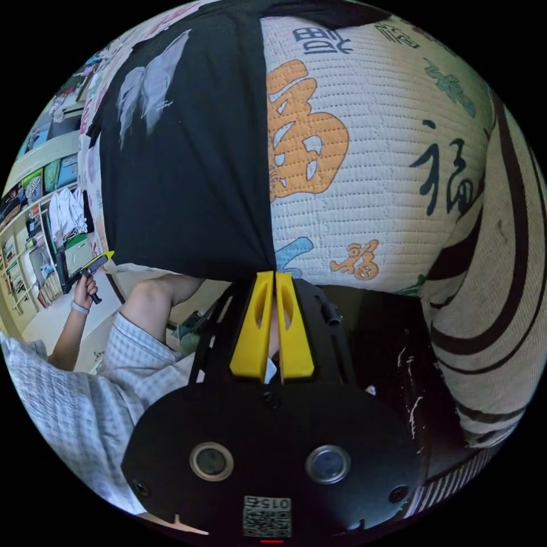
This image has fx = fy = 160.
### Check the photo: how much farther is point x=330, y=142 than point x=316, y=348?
1.6 inches

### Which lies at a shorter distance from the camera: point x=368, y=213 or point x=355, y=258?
point x=368, y=213

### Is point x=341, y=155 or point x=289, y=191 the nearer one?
point x=341, y=155

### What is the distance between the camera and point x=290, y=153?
4.9 inches

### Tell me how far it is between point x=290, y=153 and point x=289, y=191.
1.5 inches

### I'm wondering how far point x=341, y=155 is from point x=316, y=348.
6.0 inches

